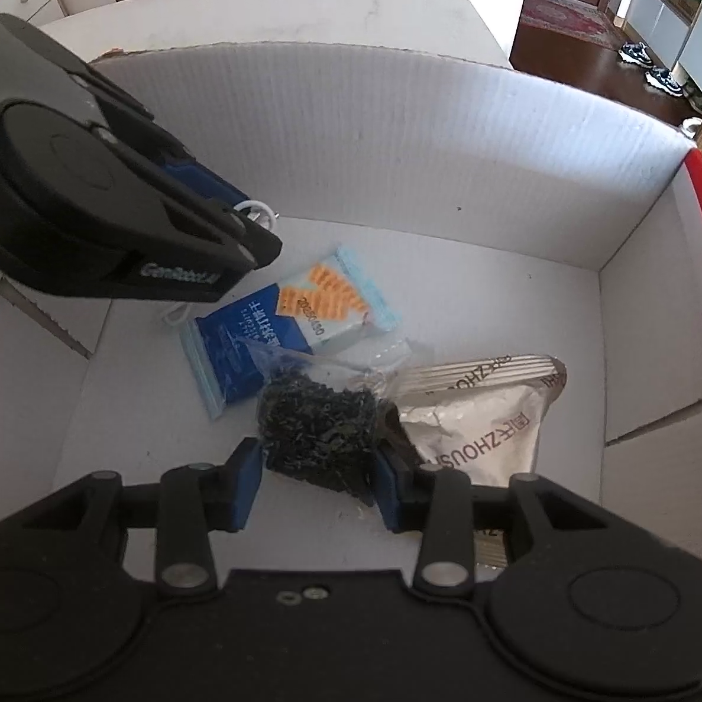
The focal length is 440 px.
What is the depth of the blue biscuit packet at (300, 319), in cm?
20.9
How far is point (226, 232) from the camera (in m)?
0.129
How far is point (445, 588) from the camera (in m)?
0.052
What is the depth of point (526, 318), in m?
0.206
